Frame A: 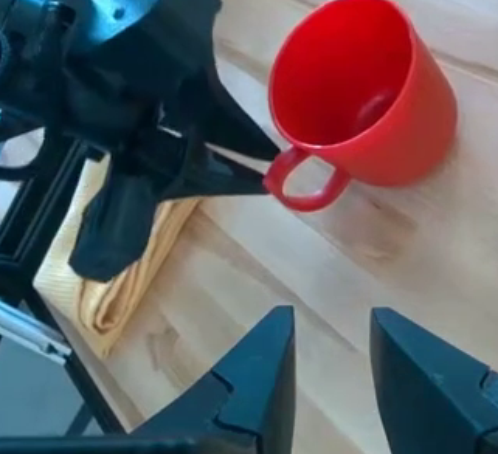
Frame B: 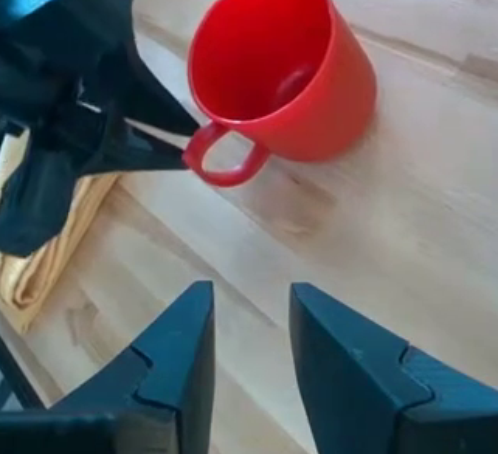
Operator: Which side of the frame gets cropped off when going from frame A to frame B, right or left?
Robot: left
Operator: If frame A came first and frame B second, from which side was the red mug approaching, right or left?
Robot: right
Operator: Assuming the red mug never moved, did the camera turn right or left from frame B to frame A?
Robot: left
